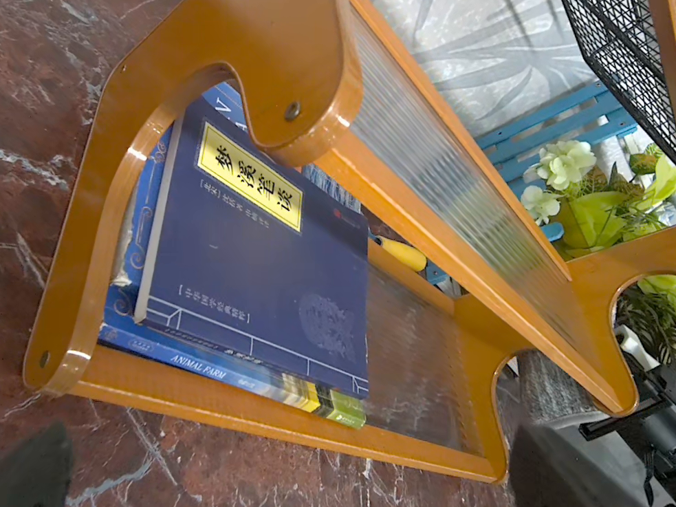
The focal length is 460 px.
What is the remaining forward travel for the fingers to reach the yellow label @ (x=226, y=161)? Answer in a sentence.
The axial distance from the jaws to the yellow label @ (x=226, y=161) is 19.5 centimeters.

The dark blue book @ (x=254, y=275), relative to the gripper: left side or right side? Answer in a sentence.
To bring the tool in line with the dark blue book @ (x=254, y=275), nudge it left.

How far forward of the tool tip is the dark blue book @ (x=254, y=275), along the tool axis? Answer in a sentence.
Moving straight along its axis, the tool tip reaches the level of the dark blue book @ (x=254, y=275) after 15.5 centimeters.

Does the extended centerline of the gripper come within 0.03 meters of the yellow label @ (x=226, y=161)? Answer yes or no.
No

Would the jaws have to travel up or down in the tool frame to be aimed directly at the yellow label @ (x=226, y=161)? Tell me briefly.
The gripper should go down.

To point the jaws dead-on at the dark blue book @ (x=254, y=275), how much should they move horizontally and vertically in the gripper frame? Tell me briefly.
You'd move 2.1 centimeters left and 7.5 centimeters down.

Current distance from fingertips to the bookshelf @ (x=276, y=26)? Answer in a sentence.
Measured at the fingertips, my distance to the bookshelf @ (x=276, y=26) is 13.1 centimeters.

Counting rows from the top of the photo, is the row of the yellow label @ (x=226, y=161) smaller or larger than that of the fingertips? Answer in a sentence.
The row number is smaller for the yellow label @ (x=226, y=161).

